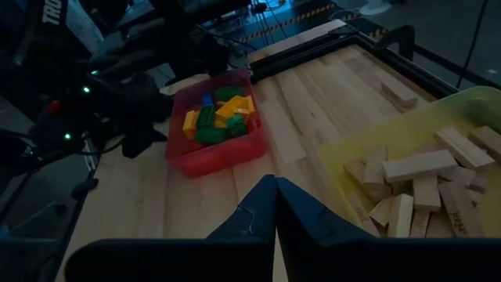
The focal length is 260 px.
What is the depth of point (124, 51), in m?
1.001
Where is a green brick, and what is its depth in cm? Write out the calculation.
Position in the image: (225, 93)
Opposite edges: (214, 94), (244, 94)
Apparent size = 244 - 214 = 30 px
Actual size ≈ 6.9 cm
Distance = focal length × actual size / apparent size = 260 × 6.9 / 30 = 59.8 cm
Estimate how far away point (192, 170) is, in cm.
47.0
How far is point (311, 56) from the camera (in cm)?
66.4
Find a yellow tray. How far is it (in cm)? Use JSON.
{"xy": [468, 110], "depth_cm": 36.8}
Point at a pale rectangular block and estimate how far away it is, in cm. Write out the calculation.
Position in the image: (430, 163)
Opposite edges: (417, 154), (422, 175)
Apparent size = √((422 - 417)² + (175 - 154)²) = 22 px
Actual size ≈ 2.6 cm
Distance = focal length × actual size / apparent size = 260 × 2.6 / 22 = 30.7 cm
